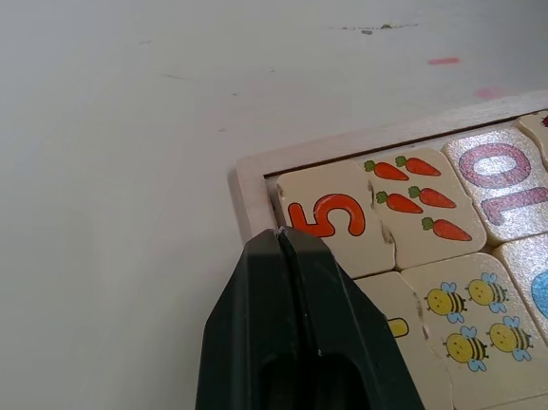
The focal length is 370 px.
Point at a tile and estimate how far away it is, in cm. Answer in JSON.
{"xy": [498, 166], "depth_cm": 11.4}
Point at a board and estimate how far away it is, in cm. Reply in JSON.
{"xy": [428, 207], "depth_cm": 11.0}
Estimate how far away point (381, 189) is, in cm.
11.4
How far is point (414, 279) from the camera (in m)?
0.101
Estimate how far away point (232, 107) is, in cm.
13.6
